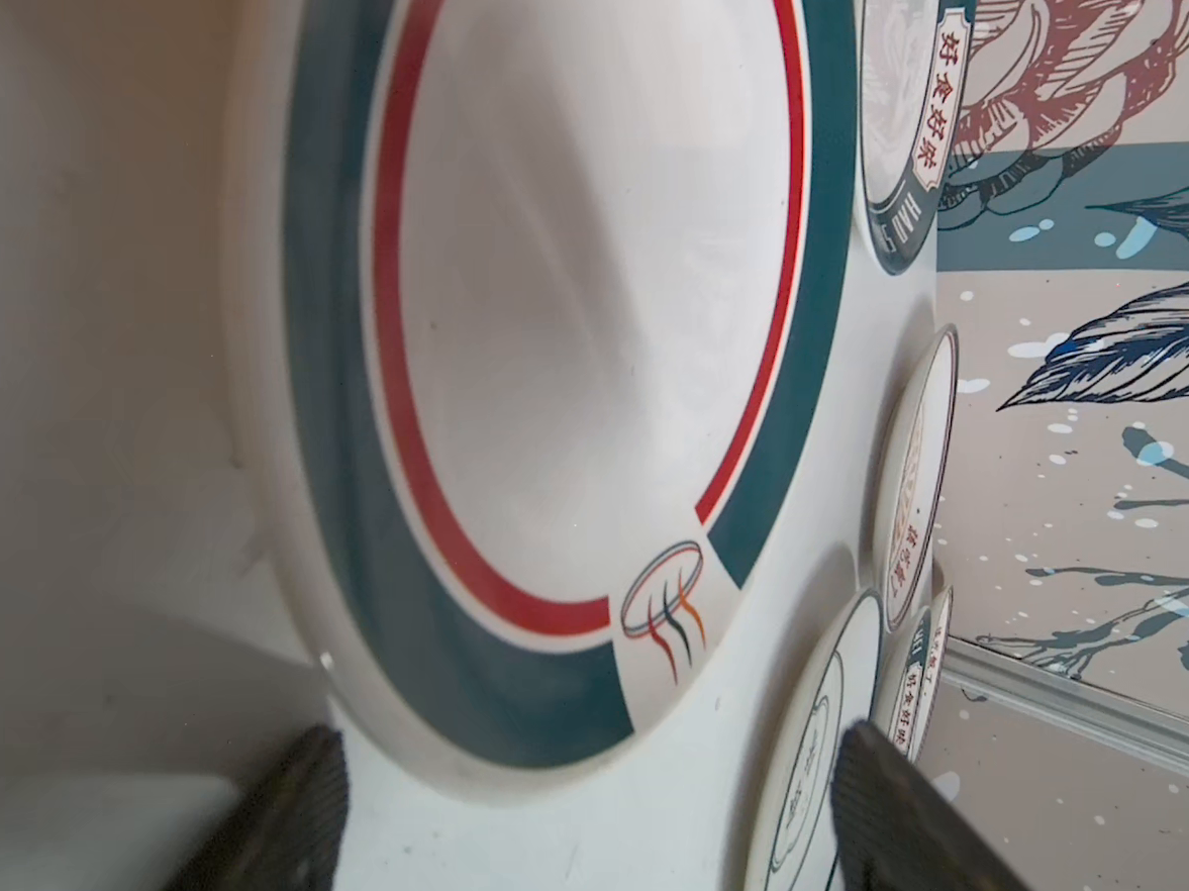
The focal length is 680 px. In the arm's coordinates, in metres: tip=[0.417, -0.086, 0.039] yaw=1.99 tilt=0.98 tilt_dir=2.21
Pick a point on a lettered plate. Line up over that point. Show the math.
Lettered plate: pixel (542, 112)
Spot straight below the gripper: (477, 700)
Gap right in the image: about 0.031 m
Gap up in the image: about 0.080 m
Image right, in the arm's axes = (cos(yaw), sin(yaw)) = (cos(1.99), sin(1.99)) = (-0.407, 0.913)
Image up, in the arm's axes = (-sin(yaw), cos(yaw)) = (-0.913, -0.407)
Move = gap right * image right + gap up * image up = 0.031 * (-0.407, 0.913) + 0.080 * (-0.913, -0.407) = (-0.086, -0.004) m
New position = tip + move = (0.417, -0.086) + (-0.086, -0.004) = (0.331, -0.090) m
Length of the move = sqrt((-0.086)^2 + (-0.004)^2) = 0.086 m
Lined up before the move (within 0.02 m)? 0.086 >= 0.02, so no
